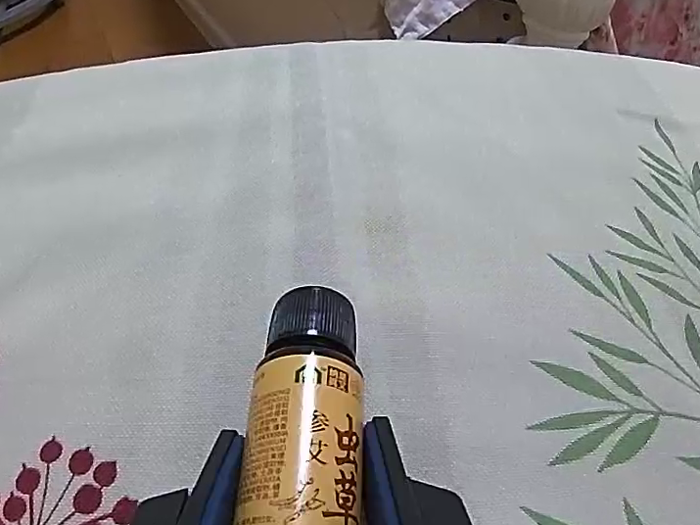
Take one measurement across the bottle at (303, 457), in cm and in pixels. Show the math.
True span ≈ 2.1 cm
Edge pixels: (243, 453), (361, 461)
Span in pixels = √((361 - 243)² + (461 - 453)²) = 118 px
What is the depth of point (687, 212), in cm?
18.2
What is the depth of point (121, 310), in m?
0.159
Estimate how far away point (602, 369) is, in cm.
14.1
